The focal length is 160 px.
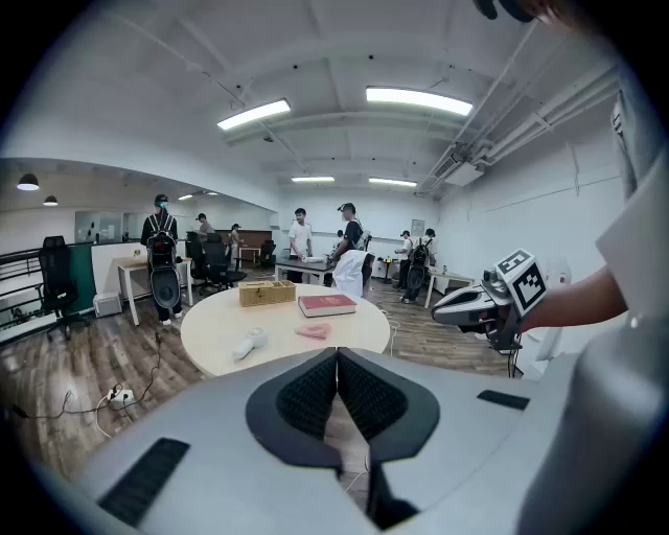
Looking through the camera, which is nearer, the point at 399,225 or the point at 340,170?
the point at 340,170

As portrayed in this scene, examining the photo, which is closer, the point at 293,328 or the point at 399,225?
the point at 293,328

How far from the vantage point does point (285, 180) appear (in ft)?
16.41

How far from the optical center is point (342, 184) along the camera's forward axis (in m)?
4.86

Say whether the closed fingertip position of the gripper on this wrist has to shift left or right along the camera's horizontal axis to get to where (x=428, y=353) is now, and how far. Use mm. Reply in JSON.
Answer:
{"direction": "right", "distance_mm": 1101}

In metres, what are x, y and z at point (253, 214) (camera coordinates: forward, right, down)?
(5.333, -2.988, -2.110)

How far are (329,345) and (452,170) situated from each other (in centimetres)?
399.2

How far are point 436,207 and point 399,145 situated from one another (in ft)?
8.52

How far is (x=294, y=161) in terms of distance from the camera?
4.01 metres

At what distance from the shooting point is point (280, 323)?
64.3 cm

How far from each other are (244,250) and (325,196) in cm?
360.6

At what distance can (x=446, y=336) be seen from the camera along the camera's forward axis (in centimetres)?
190.7

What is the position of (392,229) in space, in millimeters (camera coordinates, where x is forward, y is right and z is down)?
(4853, 1898, -1361)

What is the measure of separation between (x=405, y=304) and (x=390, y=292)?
779 millimetres

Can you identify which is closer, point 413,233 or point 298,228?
point 298,228

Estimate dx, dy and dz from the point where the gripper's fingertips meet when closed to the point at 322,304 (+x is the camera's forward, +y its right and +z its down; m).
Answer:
(0.676, -0.065, 0.115)

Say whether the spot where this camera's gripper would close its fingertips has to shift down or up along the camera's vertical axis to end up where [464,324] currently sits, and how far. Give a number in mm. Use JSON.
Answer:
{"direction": "down", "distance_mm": 33}

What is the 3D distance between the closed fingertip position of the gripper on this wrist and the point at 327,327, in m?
0.57

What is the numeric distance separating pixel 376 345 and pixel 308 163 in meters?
5.06

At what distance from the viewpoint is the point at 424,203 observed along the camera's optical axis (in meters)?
4.53

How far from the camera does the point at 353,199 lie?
4.99m

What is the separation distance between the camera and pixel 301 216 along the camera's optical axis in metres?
2.81

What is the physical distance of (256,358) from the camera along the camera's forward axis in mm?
412

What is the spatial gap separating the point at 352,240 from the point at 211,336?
204.9 centimetres

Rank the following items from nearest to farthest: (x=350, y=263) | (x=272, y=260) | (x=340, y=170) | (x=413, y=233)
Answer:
(x=350, y=263)
(x=340, y=170)
(x=413, y=233)
(x=272, y=260)

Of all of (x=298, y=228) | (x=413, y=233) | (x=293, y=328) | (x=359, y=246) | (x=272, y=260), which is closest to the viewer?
(x=293, y=328)

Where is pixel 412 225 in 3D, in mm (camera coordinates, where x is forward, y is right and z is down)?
(4708, 2542, -1497)
